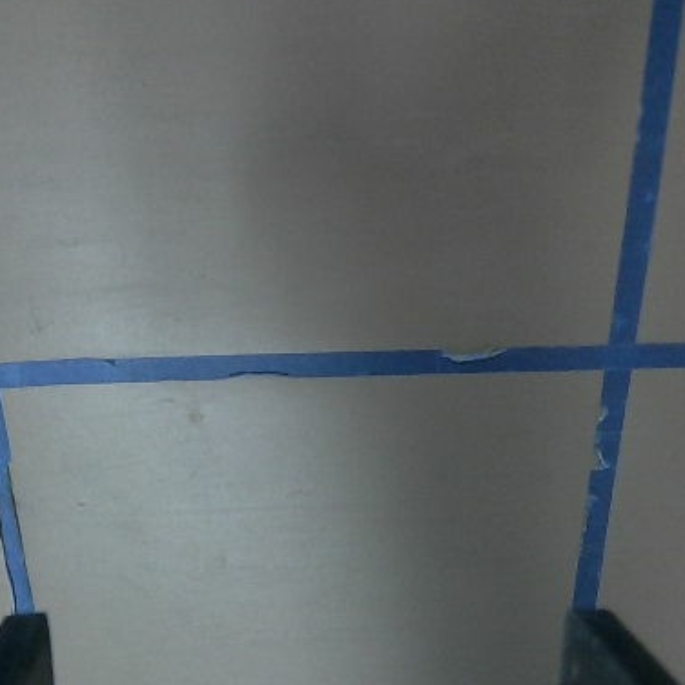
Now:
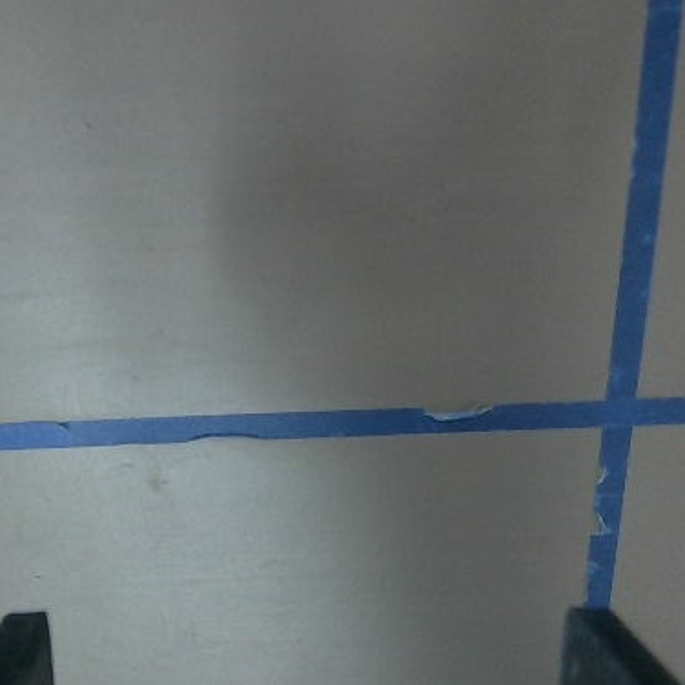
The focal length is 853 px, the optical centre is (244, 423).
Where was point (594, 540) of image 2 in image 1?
[594, 474]
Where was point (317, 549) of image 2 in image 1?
[340, 481]
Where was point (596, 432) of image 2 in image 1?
[599, 374]
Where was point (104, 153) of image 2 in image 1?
[157, 109]
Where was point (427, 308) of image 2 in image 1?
[447, 258]
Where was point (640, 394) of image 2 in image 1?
[639, 339]
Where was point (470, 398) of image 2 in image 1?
[484, 341]
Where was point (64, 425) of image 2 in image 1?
[111, 362]
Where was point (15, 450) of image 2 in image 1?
[64, 385]
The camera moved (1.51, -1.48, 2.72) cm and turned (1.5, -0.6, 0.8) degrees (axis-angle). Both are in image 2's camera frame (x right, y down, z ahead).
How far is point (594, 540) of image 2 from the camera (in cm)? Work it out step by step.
Same point in image 1: (594, 474)
Lens distortion: small
With the camera's turn undone = (594, 474) rotated by (-1.5, 0.6, -0.8) degrees = (606, 492)
Disparity in y = 492 - 540 = -48 px
Pixels from centre = 492 - 423 = 69 px
Depth = (focal length · move down - pixels from centre · move ahead) / disparity = (853 · (-1.48) - 69 · 2.72) / (-48) = (-1262.44 - 187.68) / (-48) = -1450.12 / (-48) = 30.2 cm
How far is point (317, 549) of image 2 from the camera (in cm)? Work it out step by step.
Same point in image 1: (340, 481)
Lens distortion: small
With the camera's turn undone = (340, 481) rotated by (-1.5, 0.6, -0.8) degrees = (350, 502)
Disparity in y = 502 - 549 = -47 px
Pixels from centre = 502 - 423 = 79 px
Depth = (focal length · move down - pixels from centre · move ahead) / disparity = (853 · (-1.48) - 79 · 2.72) / (-47) = (-1262.44 - 214.88) / (-47) = -1477.32 / (-47) = 31.4 cm
